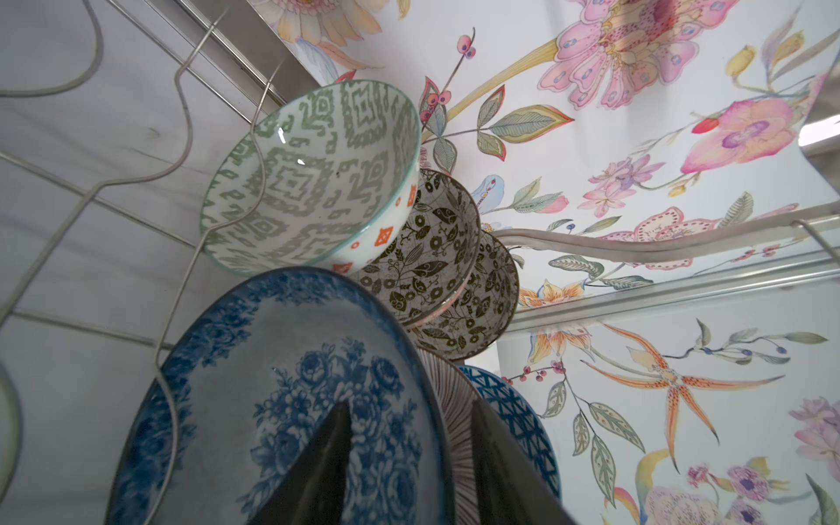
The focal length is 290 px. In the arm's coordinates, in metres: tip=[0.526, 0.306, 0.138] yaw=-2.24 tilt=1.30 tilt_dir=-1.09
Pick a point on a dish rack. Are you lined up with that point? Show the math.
Dish rack: pixel (736, 234)
Spot straight below the gripper: (361, 420)
Offset right in the image ≈ 0.178 m
Offset up in the image ≈ 0.110 m
Image right, in the arm's axes = (cos(yaw), sin(yaw)) = (cos(-2.24), sin(-2.24)) = (-0.620, -0.784)
Image up, in the arm's axes = (-sin(yaw), cos(yaw)) = (0.784, -0.620)
Move = offset right × image right + offset up × image up = 0.178 × (-0.620, -0.784) + 0.110 × (0.784, -0.620) = (-0.024, -0.208) m
New position = tip + move = (0.526, 0.306) + (-0.024, -0.208) = (0.502, 0.098) m
Distance to move = √((-0.024)² + (-0.208)²) = 0.209 m
Lined up (within 0.02 m)? 0.209 ≥ 0.02, so no
